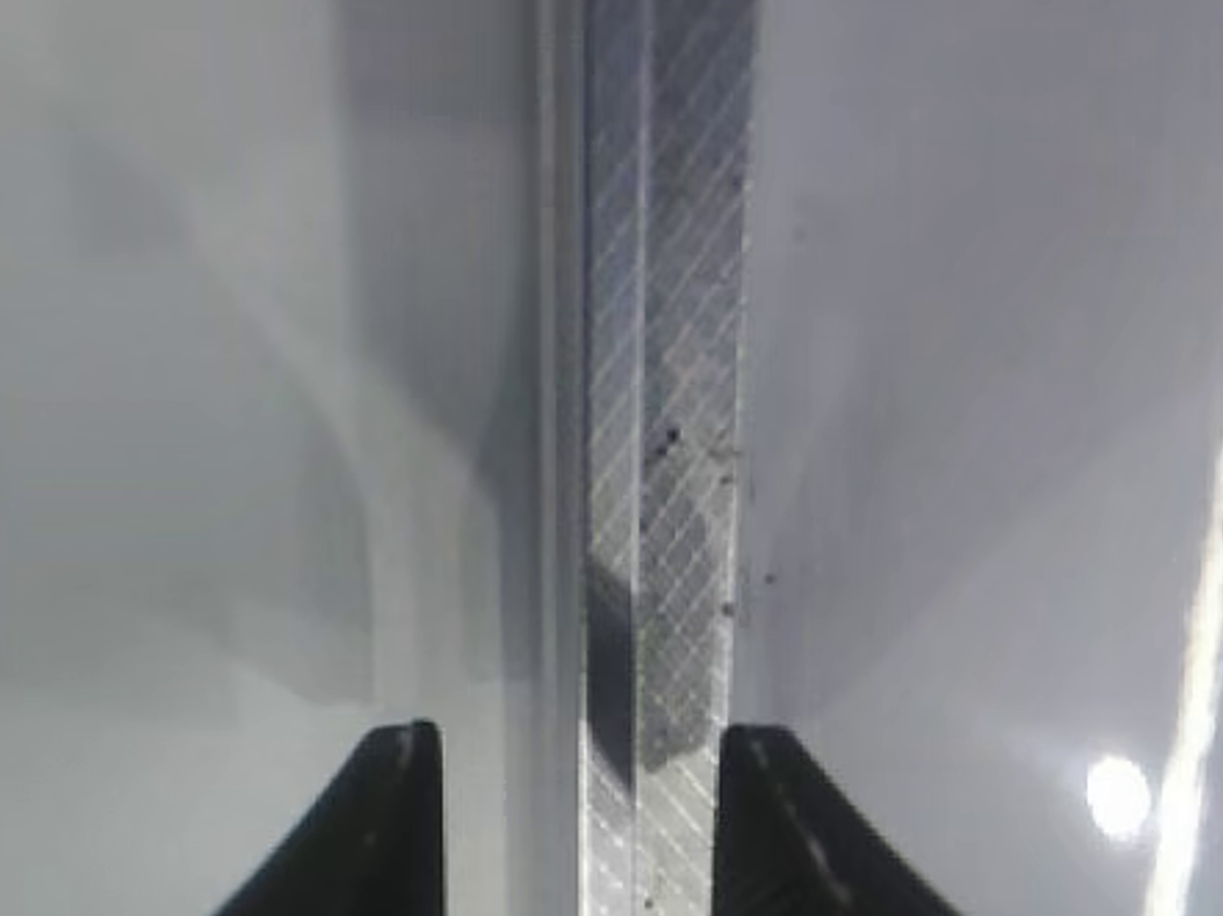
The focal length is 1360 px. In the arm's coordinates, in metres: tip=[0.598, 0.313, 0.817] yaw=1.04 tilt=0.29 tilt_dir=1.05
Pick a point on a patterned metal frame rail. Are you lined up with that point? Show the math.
Patterned metal frame rail: pixel (657, 408)
Where the gripper would land: (528, 724)
Offset right in the image ≈ 0.012 m
Offset up in the image ≈ 0.033 m
Image right, in the arm's axes = (cos(yaw), sin(yaw)) = (cos(1.04), sin(1.04)) = (0.506, 0.862)
Image up, in the arm's axes = (-sin(yaw), cos(yaw)) = (-0.862, 0.506)
Move = offset right × image right + offset up × image up = 0.012 × (0.506, 0.862) + 0.033 × (-0.862, 0.506) = (-0.022, 0.027) m
Target = tip + move = (0.598, 0.313) + (-0.022, 0.027) = (0.576, 0.340) m
Length of the move = √((-0.022)² + 0.027²) = 0.035 m
Lined up (within 0.02 m)? 0.035 ≥ 0.02, so no
